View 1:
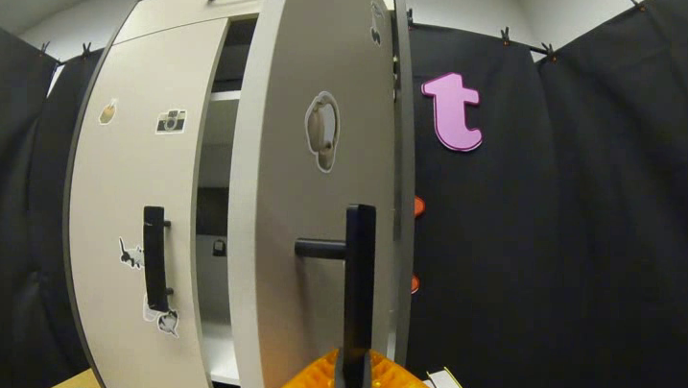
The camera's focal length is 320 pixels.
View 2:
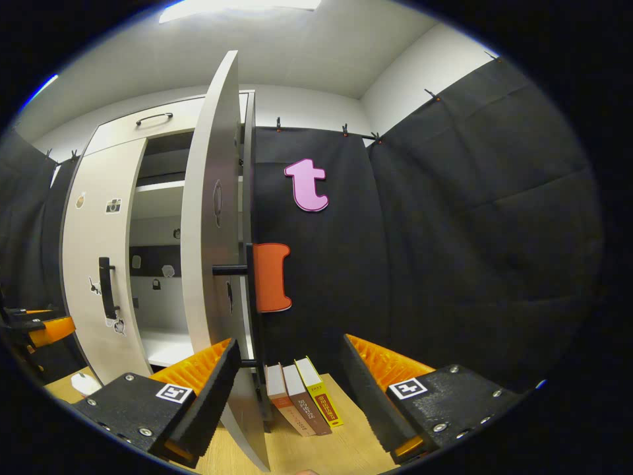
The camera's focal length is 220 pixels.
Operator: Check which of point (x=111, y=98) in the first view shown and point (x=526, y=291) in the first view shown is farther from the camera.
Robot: point (x=526, y=291) in the first view shown
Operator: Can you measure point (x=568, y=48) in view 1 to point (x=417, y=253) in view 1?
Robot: approx. 70.8 centimeters
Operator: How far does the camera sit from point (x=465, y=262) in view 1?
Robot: approx. 59.8 centimeters
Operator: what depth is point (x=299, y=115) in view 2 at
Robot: approx. 103.6 centimeters
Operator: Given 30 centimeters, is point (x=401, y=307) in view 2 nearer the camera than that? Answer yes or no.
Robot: no
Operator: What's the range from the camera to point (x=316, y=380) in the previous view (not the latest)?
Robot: approx. 9.9 centimeters
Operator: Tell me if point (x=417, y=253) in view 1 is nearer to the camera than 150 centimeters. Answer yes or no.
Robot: yes
